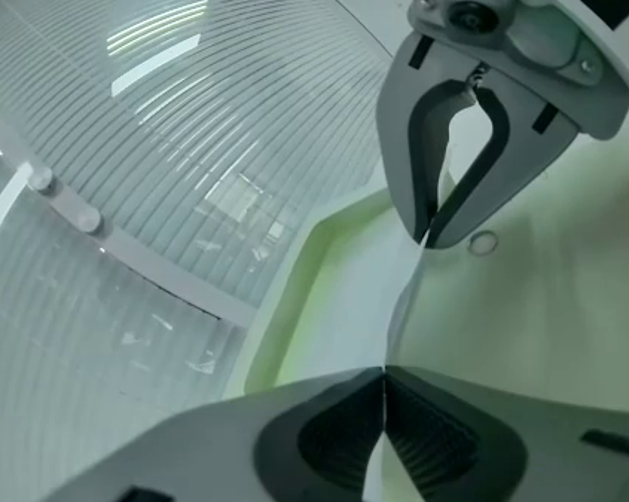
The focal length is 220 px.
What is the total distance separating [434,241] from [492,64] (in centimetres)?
10.1

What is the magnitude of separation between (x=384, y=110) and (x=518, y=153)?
74mm

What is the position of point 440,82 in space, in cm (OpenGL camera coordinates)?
(5.4, 8.4, -8.2)

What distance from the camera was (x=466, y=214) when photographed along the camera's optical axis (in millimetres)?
103

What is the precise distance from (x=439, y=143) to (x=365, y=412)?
0.152 meters

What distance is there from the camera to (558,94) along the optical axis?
47mm

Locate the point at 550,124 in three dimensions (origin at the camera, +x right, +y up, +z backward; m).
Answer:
(0.098, 0.061, -0.055)

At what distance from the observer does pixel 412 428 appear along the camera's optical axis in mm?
70

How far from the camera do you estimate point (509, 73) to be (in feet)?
0.191

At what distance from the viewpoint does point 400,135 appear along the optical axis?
10.8cm

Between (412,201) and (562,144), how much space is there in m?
0.085

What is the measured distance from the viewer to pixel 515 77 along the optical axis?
5.7 cm

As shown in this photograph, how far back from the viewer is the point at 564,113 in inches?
1.91

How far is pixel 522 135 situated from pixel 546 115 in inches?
0.60

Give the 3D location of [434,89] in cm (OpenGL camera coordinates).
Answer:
(5.4, 8.2, -8.7)

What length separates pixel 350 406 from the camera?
7.2cm

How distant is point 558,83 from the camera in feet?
0.146
